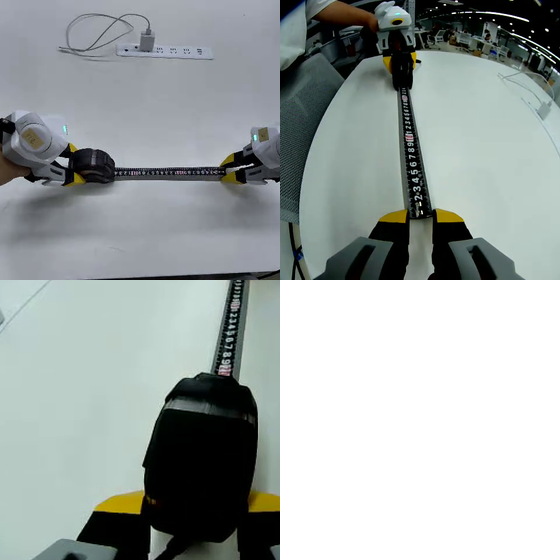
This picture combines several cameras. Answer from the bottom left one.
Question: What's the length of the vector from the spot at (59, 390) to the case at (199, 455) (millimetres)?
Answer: approx. 188 millimetres

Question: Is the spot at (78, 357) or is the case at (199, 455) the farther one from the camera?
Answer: the spot at (78, 357)

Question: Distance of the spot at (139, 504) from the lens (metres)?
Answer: approx. 0.100 metres

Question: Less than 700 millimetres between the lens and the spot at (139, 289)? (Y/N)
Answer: Y

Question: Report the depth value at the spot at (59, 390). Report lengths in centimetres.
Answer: approx. 22.4 centimetres

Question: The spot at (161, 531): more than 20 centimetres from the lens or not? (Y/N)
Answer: N

